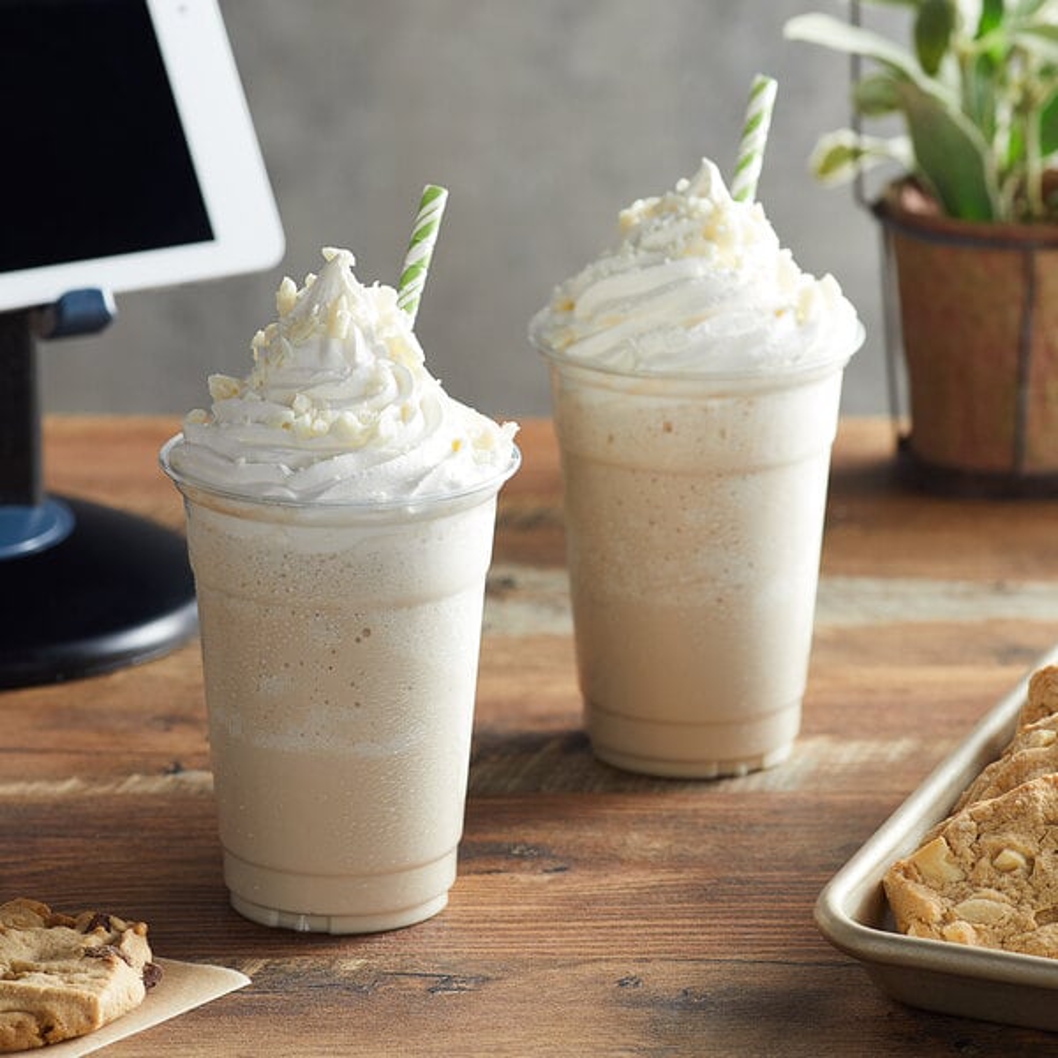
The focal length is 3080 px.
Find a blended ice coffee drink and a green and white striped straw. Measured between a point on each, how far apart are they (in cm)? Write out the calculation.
Blended ice coffee drink: pixel (337, 605), depth: about 82.3 cm
Green and white striped straw: pixel (420, 249), depth: about 84.7 cm
Offset in the image plane: about 10.0 cm
Depth offset = 84.7 - 82.3 = 2.4 cm
Straight-line distance = sqrt(offset in the image plane^2 + depth offset^2) = sqrt(10.0^2 + 2.4^2) = 10.3 cm
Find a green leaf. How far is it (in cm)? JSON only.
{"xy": [951, 156], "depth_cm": 120.5}
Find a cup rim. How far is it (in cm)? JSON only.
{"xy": [332, 503], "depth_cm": 80.7}
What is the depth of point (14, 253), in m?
1.018
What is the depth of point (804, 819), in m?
0.933
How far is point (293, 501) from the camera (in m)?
0.808
